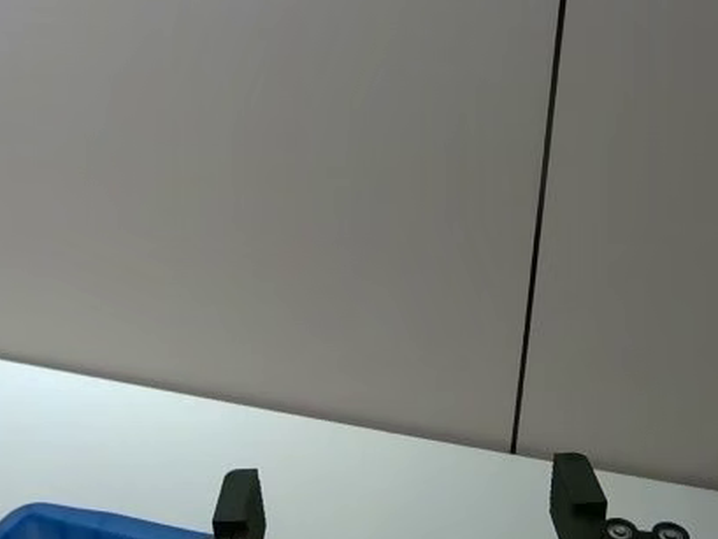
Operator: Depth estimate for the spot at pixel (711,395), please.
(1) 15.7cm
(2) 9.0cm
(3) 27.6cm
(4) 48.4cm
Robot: 4
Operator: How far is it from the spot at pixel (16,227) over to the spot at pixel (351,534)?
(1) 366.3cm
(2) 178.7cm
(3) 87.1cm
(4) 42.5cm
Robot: 4
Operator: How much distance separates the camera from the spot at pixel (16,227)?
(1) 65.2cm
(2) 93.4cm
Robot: 1
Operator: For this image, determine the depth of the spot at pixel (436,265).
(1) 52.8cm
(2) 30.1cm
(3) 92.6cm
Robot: 1
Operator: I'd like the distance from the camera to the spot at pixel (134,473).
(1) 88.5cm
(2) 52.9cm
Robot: 2
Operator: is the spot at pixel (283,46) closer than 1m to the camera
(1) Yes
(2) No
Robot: 1
